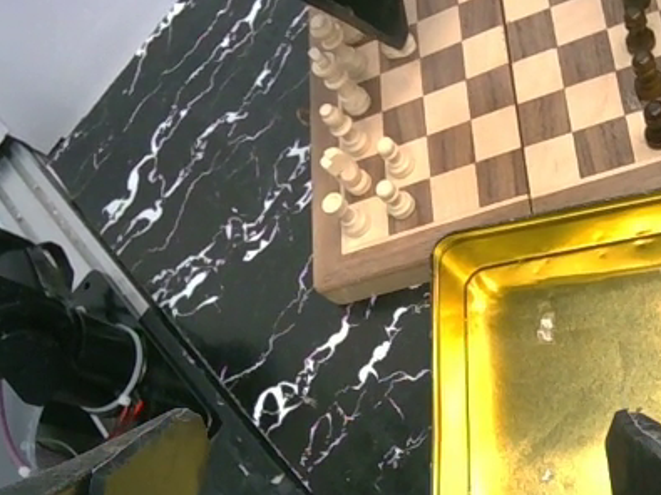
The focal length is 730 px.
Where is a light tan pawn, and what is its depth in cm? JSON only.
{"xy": [337, 208], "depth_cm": 41.9}
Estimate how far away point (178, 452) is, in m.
0.134
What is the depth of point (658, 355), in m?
0.370
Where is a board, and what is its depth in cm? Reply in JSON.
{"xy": [509, 109], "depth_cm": 42.6}
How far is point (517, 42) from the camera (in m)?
0.439
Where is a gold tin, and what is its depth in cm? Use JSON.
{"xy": [613, 305], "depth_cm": 38.8}
